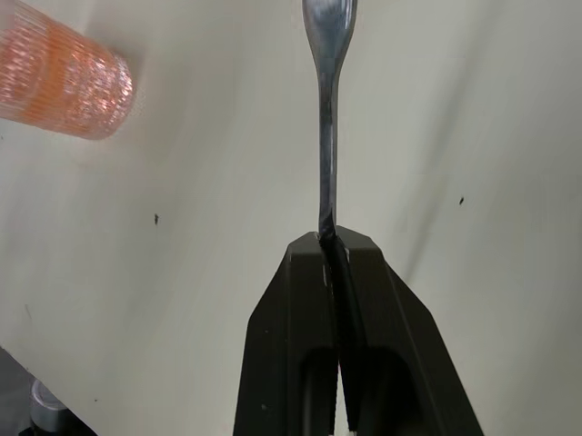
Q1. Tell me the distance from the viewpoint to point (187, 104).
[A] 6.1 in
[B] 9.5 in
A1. B

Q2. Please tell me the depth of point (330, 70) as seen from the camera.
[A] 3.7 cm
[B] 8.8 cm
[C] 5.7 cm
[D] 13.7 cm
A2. B

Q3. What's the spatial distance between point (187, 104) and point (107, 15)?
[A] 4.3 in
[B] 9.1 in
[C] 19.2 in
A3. A

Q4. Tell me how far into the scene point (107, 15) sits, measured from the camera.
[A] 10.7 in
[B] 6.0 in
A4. A

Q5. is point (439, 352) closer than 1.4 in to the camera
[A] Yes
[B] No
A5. B

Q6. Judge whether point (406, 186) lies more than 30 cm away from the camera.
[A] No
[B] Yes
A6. A

